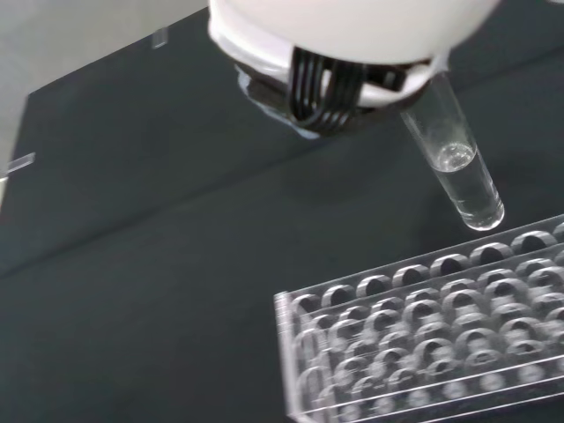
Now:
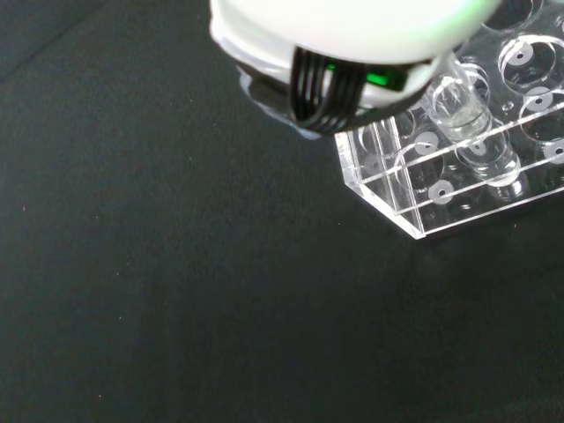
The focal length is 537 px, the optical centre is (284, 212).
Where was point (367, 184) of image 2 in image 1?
[300, 415]
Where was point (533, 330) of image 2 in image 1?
out of view
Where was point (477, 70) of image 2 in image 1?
[373, 336]
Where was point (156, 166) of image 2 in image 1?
[151, 358]
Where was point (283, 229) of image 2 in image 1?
out of view
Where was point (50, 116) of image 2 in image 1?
[68, 302]
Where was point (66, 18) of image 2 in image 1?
[93, 225]
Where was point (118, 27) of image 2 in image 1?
[135, 244]
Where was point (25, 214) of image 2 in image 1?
[33, 380]
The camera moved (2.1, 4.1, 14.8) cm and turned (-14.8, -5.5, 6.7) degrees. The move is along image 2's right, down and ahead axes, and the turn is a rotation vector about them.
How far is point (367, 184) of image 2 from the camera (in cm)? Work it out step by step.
In image 1: (300, 415)
Lens distortion: small
Corrected for the turn = (300, 415) rotated by (14.8, 5.5, -6.7) degrees = (364, 263)
Disparity in y = 263 - 184 = 79 px
Pixels from centre = 263 - 212 = 51 px
Depth = (focal length * move down - pixels from centre * move ahead) / disparity = (537 * 4.1 - 51 * 14.8) / 79 = (2201.7 - 754.8) / 79 = 1446.9 / 79 = 18.3 cm
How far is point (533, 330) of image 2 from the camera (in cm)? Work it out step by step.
In image 1: out of view, so can't triangulate
Depth ≈ 20.3 cm
